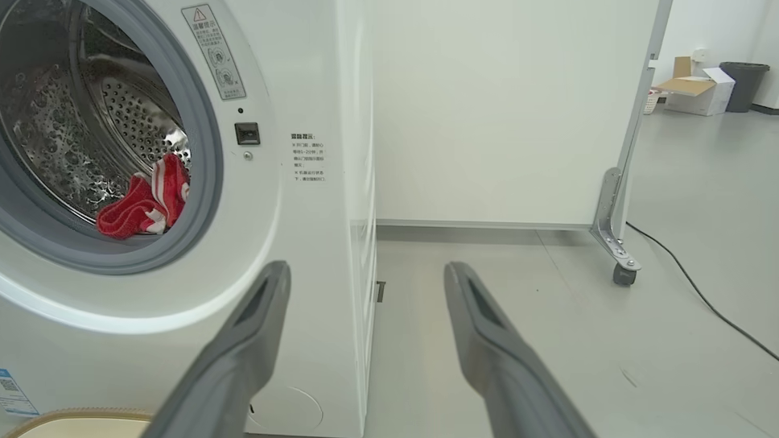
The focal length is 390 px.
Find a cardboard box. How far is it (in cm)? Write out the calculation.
Pixel: (700, 93)
Edges: (669, 79), (727, 101)
Apparent span = √((727 − 669)² + (101 − 79)²) = 62 px
True span ≈ 37.2 cm
Depth = focal length × true span / apparent span = 390 × 37.2 / 62 = 234.0 cm
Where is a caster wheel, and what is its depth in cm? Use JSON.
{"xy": [625, 276], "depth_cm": 86.0}
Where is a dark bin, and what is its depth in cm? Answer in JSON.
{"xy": [747, 73], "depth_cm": 218.9}
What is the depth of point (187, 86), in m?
0.343
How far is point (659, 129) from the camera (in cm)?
207.2
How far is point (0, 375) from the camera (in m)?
0.549
